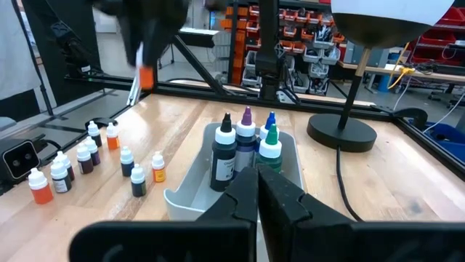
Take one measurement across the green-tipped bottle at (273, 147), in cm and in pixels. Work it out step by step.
Actual size ≈ 2.6 cm
Endpoints: (260, 145), (281, 149)
Size in the image = √((281 - 260)² + (149 - 145)²) = 21 px
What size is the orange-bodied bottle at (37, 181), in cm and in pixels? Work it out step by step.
Actual size ≈ 4.8 cm
Endpoints: (33, 168), (45, 202)
Size in the image = √((45 - 33)² + (202 - 168)²) = 36 px
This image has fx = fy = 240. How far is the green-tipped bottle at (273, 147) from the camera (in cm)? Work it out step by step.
Depth = focal length · actual size / size in the image = 240 · 2.6 / 21 = 29.7 cm
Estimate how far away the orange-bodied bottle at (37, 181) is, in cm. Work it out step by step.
Depth = focal length · actual size / size in the image = 240 · 4.8 / 36 = 32.0 cm
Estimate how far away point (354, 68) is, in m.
2.02
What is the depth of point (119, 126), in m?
0.52
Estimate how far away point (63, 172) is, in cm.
31.8
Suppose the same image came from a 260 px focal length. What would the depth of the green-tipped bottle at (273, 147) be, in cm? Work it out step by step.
Depth = focal length · actual size / size in the image = 260 · 2.6 / 21 = 32.2 cm
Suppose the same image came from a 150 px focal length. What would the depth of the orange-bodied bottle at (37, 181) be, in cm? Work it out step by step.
Depth = focal length · actual size / size in the image = 150 · 4.8 / 36 = 20.0 cm
